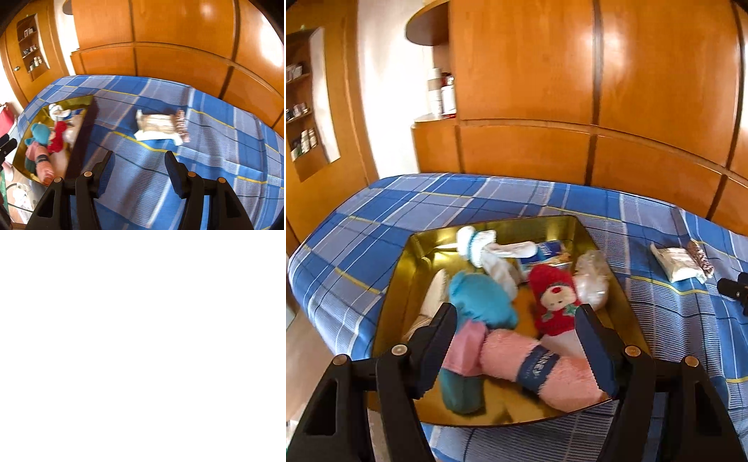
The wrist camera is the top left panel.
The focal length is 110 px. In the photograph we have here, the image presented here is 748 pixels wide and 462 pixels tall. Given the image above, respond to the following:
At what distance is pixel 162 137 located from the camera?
22.4cm

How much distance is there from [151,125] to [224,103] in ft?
0.91

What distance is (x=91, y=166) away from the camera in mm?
198

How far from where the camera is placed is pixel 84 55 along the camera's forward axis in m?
0.49

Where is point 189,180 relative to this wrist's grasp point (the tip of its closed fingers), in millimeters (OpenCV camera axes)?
(36, 5, -62)

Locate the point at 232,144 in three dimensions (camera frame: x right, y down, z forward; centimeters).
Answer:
(24.2, 5.5, 20.6)

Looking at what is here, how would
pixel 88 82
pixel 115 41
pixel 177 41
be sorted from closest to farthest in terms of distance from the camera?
pixel 177 41 → pixel 115 41 → pixel 88 82

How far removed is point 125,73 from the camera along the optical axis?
1.563 feet

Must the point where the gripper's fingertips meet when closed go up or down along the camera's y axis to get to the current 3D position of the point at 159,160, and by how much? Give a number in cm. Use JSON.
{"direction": "down", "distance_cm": 3.6}

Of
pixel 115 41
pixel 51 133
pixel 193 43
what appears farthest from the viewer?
pixel 115 41

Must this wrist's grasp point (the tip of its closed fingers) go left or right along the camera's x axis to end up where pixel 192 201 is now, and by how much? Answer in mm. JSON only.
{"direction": "right", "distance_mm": 29}

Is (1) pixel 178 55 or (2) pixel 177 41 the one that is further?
(1) pixel 178 55

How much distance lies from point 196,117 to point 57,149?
0.35 m

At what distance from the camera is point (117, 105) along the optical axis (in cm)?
32.0

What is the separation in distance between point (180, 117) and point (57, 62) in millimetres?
1952

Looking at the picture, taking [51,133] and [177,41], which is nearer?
[51,133]

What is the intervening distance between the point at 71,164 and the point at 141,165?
0.439ft

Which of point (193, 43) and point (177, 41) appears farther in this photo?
point (177, 41)

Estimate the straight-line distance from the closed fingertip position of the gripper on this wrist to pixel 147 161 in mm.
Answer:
86

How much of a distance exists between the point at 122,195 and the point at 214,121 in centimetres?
29.1

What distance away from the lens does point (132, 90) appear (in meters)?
0.37

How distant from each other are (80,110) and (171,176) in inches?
11.48

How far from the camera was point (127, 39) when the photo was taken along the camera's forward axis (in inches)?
13.46

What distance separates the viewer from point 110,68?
0.48m

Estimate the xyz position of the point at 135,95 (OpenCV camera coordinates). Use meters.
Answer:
(-0.012, -0.091, 0.346)

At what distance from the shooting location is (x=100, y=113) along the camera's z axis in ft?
1.01

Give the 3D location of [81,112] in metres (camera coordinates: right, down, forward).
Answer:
(-0.164, -0.032, 0.275)
